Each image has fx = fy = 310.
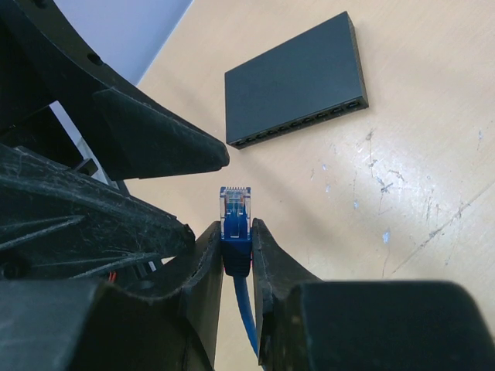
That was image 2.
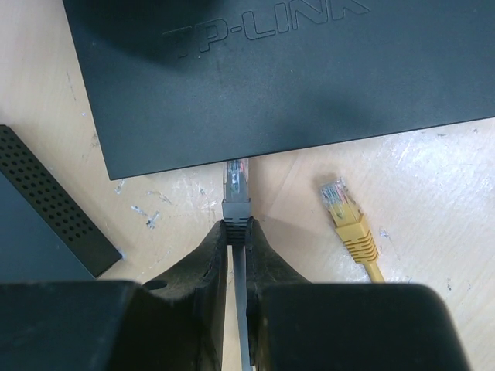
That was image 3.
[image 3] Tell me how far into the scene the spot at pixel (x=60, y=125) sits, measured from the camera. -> Approximately 16.7 cm.
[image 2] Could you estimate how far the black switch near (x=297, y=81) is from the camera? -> 31.9 cm, roughly.
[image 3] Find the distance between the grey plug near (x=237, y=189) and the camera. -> The grey plug near (x=237, y=189) sits about 13.9 cm away.
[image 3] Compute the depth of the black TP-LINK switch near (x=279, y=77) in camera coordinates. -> 12.2 cm from the camera.
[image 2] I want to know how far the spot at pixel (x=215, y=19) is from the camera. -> About 46.4 cm.
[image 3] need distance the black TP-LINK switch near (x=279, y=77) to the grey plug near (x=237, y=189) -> About 5.1 cm apart.
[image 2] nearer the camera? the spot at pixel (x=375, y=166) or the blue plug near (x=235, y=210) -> The blue plug near (x=235, y=210) sits closer.
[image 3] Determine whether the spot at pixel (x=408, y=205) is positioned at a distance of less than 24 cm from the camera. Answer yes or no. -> yes
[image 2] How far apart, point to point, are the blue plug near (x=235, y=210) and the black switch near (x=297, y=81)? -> I'd say 24.1 cm.
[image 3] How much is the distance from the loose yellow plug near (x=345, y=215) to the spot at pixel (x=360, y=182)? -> About 1.9 cm apart.
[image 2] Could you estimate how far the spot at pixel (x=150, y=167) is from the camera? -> The spot at pixel (x=150, y=167) sits about 16.4 cm away.
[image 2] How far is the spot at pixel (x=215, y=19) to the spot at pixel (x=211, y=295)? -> It comes to 47.4 cm.
